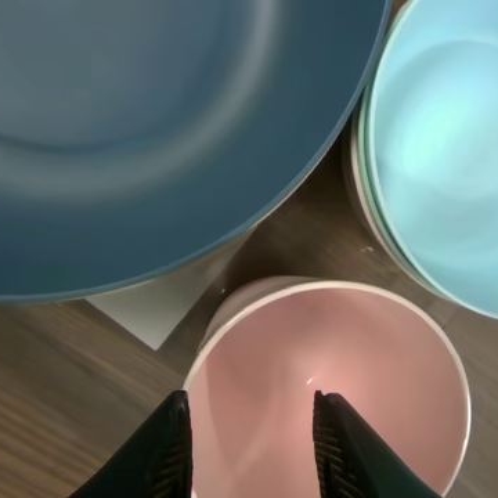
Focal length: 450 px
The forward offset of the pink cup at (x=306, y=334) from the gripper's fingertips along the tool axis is 7.7 centimeters.
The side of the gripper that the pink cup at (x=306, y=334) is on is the right.
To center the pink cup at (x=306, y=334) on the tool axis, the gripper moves 1.6 centimeters right and 3.5 centimeters down.
